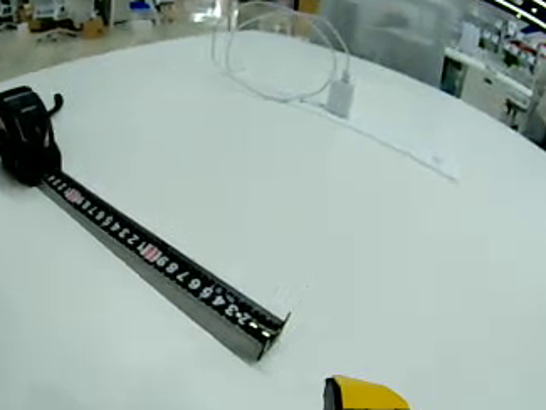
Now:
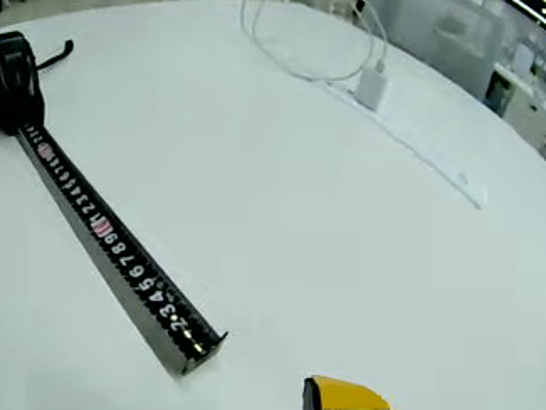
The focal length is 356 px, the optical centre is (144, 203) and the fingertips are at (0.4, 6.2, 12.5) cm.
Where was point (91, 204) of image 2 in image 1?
[134, 235]
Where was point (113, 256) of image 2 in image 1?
[169, 275]
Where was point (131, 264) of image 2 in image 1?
[188, 279]
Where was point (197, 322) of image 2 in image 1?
[260, 313]
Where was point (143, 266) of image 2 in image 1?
[199, 278]
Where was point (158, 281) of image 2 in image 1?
[216, 287]
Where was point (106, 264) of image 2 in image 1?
[166, 284]
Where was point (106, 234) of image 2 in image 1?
[157, 258]
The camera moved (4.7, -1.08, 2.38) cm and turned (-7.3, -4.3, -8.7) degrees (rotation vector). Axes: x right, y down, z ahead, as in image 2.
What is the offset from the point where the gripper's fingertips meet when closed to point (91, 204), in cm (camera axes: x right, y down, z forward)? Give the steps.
Match in image 1: (134, 235)
Lens distortion: small
Without the rotation = (134, 235) rotated by (7.3, 4.3, 8.7) degrees = (159, 190)
Parallax in x = 159 - 91 = 68 px
Pixels from centre = 159 - 144 = 15 px
Depth = (focal length * move right - pixels from centre * move ahead) / parallax = (356 * 4.7 - 15 * 2.38) / 68 = (1673.2 - 35.7) / 68 = 1637.5 / 68 = 24.1 cm
Right of the camera = (x - centre x) * depth / focal length = (91 - 144) * 24.1 / 356 = -3.6 cm
Down from the camera = (y - centre y) * depth / focal length = (204 - 203) * 24.1 / 356 = 0.1 cm
From the fingertips = (right, down, depth) - fingertips = (-3.6, 0.1, 24.1) - (0.4, 6.2, 12.5) = (-4.0, -6.1, 11.6) cm
Between the fingers? no
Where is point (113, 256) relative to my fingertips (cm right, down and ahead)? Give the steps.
Match in image 1: (169, 275)
Lens distortion: small
Without the rotation = (169, 275) rotated by (7.3, 4.3, 8.7) degrees = (188, 234)
Parallax in x = 188 - 113 = 75 px
Pixels from centre = 188 - 144 = 44 px
Depth = (focal length * move right - pixels from centre * move ahead) / parallax = (356 * 4.7 - 44 * 2.38) / 75 = (1673.2 - 104.72) / 75 = 1568.48 / 75 = 20.9 cm
Right of the camera = (x - centre x) * depth / focal length = (113 - 144) * 20.9 / 356 = -1.8 cm
Down from the camera = (y - centre y) * depth / focal length = (256 - 203) * 20.9 / 356 = 3.1 cm
From the fingertips = (right, down, depth) - fingertips = (-1.8, 3.1, 20.9) - (0.4, 6.2, 12.5) = (-2.2, -3.1, 8.4) cm
Between the fingers? no
